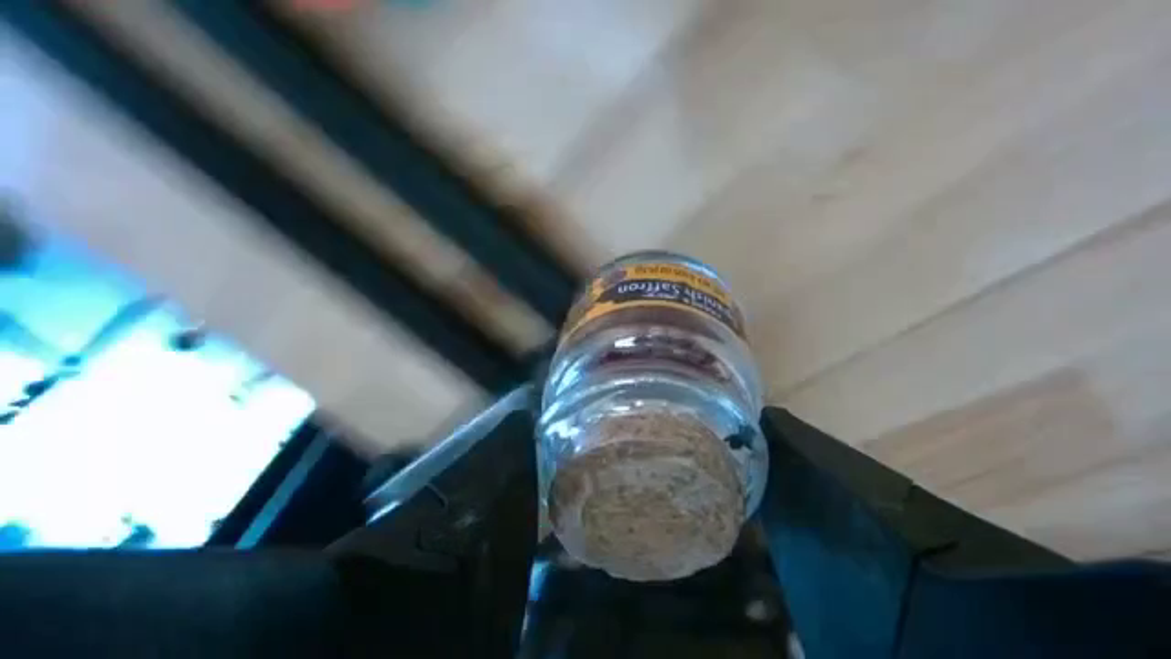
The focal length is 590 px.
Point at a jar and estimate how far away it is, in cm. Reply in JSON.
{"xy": [652, 449], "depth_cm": 8.0}
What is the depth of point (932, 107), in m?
0.174
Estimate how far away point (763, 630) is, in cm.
19.5
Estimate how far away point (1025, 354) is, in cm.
21.9
